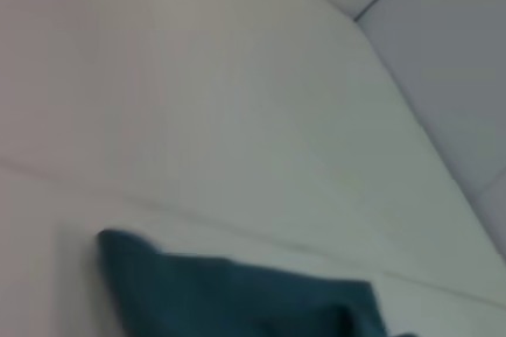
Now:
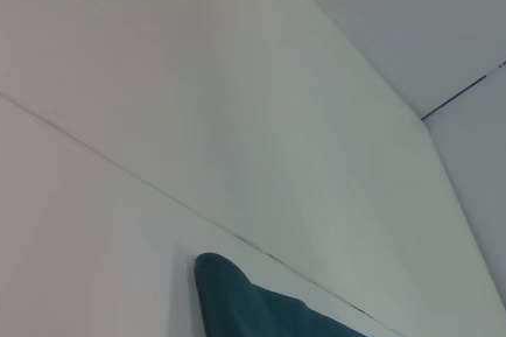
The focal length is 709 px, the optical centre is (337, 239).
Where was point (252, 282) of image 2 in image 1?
[164, 252]
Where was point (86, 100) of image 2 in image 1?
out of view
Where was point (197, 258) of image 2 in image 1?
[95, 236]
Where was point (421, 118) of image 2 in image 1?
[354, 19]
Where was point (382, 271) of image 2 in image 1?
[324, 197]
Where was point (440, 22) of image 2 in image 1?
out of view
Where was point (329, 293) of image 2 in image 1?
[262, 236]
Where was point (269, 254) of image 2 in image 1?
[185, 211]
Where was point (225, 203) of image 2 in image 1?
[123, 166]
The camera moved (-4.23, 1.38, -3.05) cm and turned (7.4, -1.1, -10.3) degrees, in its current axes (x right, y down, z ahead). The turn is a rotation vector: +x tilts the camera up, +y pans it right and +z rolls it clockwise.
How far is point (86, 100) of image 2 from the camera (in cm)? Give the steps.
In image 1: out of view, so can't triangulate
Estimated depth ≈ 39.7 cm
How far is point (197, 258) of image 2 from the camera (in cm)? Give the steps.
In image 1: (95, 236)
Lens distortion: small
Without the rotation = (95, 236) rotated by (-7.4, 1.1, 10.3) degrees = (105, 285)
Shift in x = 105 - 197 = -92 px
Pixels from centre = 105 - 337 = -232 px
Depth = (focal length × move right - pixels from centre × move ahead) / shift = (709 × (-4.23) - (-232) × (-3.05)) / (-92) = (-2999.07 - 707.6) / (-92) = -3706.67 / (-92) = 40.3 cm
